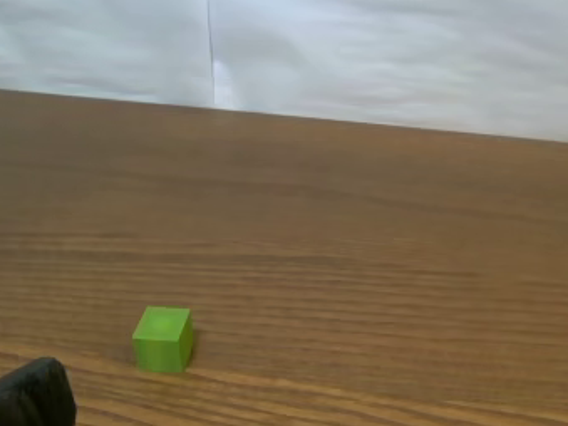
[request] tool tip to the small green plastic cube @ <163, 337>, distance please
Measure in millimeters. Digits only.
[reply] 234
